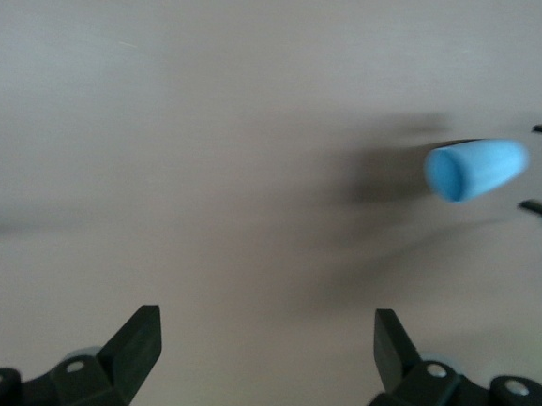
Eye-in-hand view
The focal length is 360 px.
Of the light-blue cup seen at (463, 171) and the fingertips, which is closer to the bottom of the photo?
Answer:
the fingertips
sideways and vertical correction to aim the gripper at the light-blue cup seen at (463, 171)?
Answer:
8.3 inches right, then 2.5 inches up
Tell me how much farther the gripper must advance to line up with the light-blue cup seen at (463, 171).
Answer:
10.4 inches
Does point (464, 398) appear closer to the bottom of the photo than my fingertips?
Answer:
yes
